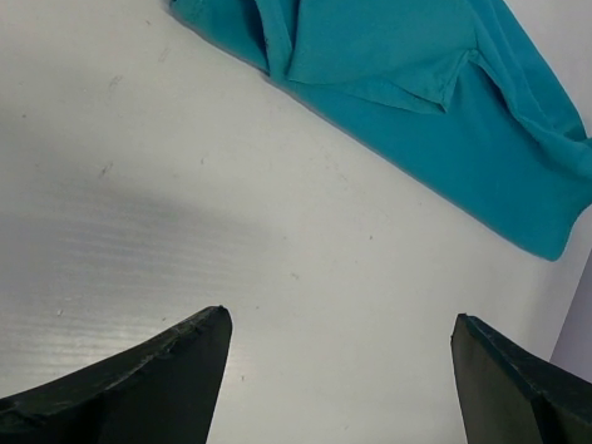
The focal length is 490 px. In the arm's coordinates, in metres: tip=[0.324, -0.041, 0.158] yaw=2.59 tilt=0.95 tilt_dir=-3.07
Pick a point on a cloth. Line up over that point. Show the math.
Cloth: pixel (410, 54)
Going straight down, the gripper lands at: (123, 223)
Error right in the picture ≈ 0.179 m
Error up in the picture ≈ 0.080 m
Picture right, in the arm's axes = (cos(yaw), sin(yaw)) = (cos(2.59), sin(2.59)) = (-0.852, 0.524)
Picture up, in the arm's axes = (-sin(yaw), cos(yaw)) = (-0.524, -0.852)
Move = error right × picture right + error up × picture up = 0.179 × (-0.852, 0.524) + 0.080 × (-0.524, -0.852) = (-0.194, 0.026) m
Goal = tip + move = (0.324, -0.041) + (-0.194, 0.026) = (0.130, -0.015) m
Length of the move = √((-0.194)² + 0.026²) = 0.196 m
Lined up already (within 0.02 m)? 0.196 ≥ 0.02, so no
